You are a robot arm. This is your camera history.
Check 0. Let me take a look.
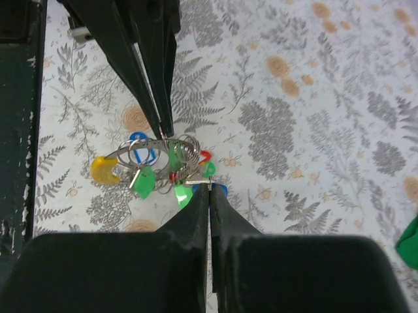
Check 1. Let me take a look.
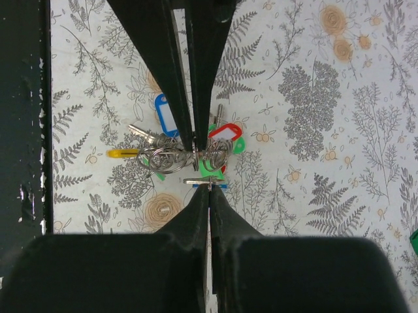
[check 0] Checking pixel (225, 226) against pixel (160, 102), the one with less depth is pixel (225, 226).
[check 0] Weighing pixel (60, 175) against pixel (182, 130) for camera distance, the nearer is pixel (60, 175).
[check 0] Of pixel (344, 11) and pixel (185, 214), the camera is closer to pixel (185, 214).
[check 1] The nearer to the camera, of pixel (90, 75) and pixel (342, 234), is pixel (90, 75).
